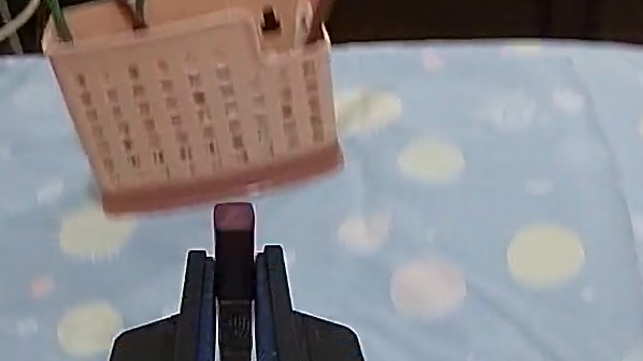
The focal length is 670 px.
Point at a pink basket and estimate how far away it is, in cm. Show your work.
Pixel: (216, 101)
Endpoints: (72, 121), (328, 61)
Size in the image = √((328 − 72)² + (121 − 61)²) = 263 px
Actual size ≈ 18.1 cm
Depth = focal length × actual size / size in the image = 670 × 18.1 / 263 = 46.1 cm
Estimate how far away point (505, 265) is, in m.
0.39
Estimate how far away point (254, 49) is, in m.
0.43
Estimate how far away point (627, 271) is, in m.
0.36
